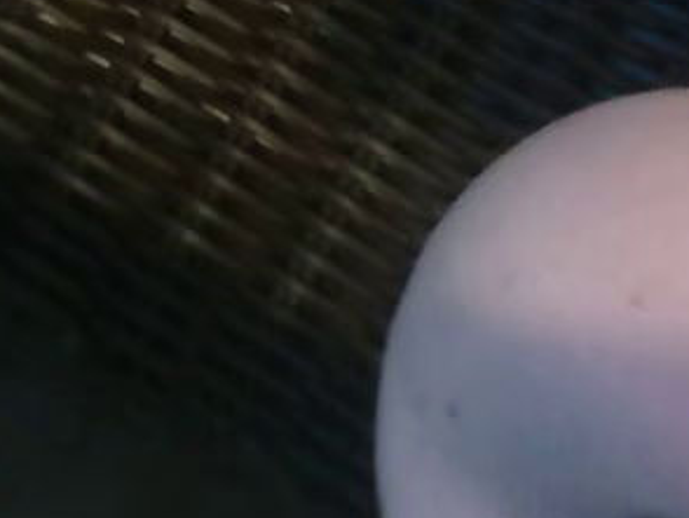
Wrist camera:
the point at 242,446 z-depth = 0.255m
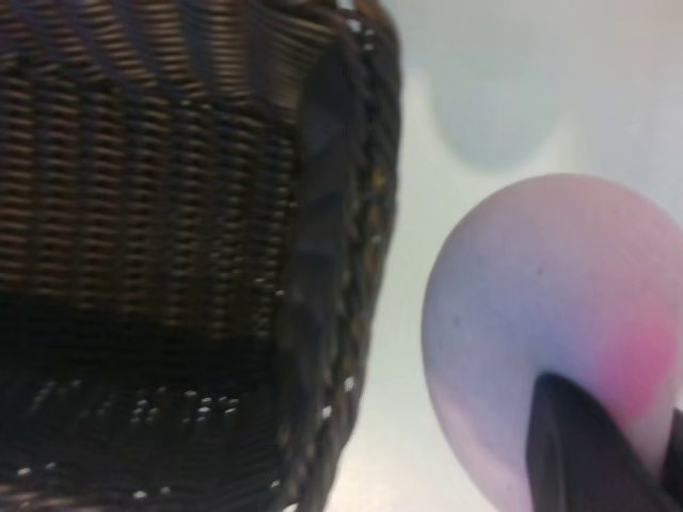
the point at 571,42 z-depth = 0.271m
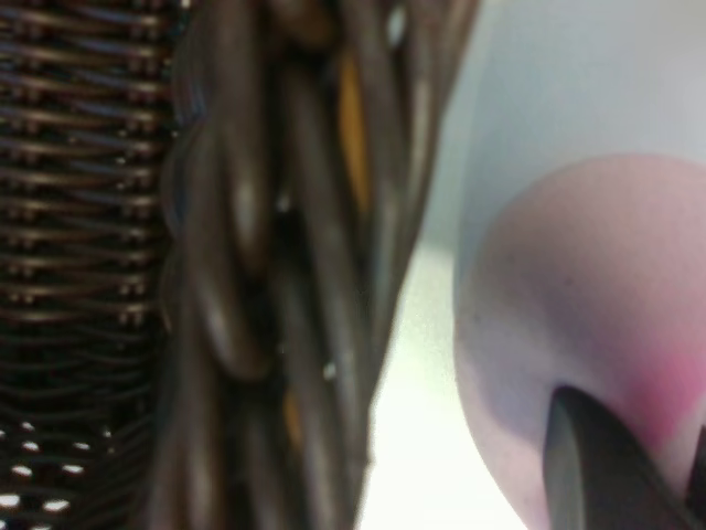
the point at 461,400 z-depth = 0.146m
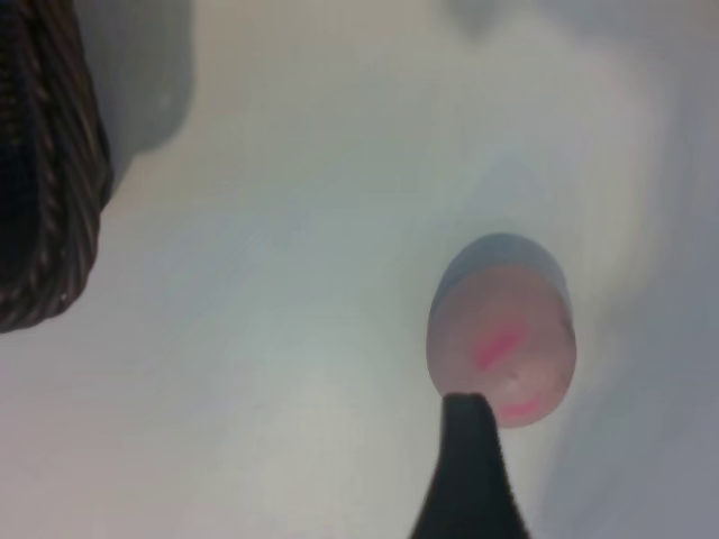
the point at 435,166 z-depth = 0.266m
